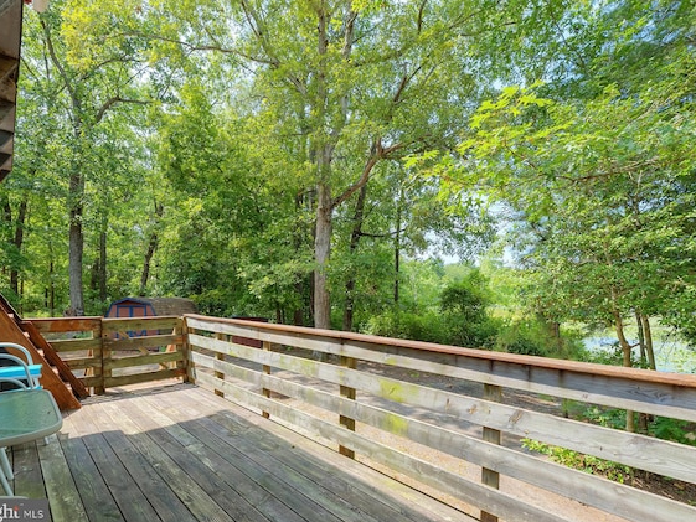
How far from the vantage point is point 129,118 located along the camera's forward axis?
11231mm

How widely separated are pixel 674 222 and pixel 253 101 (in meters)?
8.95

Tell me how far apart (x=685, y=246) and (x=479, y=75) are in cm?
458

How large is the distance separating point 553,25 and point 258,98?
18.7 ft

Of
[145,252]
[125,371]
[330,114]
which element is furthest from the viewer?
[145,252]

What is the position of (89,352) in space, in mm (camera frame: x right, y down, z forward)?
(-2657, 948, 3697)

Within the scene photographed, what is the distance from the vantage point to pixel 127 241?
14.3 metres

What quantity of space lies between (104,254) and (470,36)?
1554cm

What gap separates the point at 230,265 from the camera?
10.8 meters

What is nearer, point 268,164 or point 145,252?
point 268,164

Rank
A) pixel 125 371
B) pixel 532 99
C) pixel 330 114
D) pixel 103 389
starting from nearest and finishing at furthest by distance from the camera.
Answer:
pixel 532 99 < pixel 103 389 < pixel 125 371 < pixel 330 114

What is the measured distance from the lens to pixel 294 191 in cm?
957

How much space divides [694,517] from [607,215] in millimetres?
4121

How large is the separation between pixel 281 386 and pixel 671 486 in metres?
4.89

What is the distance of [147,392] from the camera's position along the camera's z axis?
12.1 ft

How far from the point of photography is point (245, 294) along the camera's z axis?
1058 cm

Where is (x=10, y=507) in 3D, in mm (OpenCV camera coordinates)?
(-1338, 981, 1432)

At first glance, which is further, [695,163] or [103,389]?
[103,389]

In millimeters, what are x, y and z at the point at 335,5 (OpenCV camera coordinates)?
(-218, -4646, 6380)

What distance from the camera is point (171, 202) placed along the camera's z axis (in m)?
11.3

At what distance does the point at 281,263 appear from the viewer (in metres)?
8.89

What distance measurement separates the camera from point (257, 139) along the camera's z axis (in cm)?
733

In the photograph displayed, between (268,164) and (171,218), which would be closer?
(268,164)
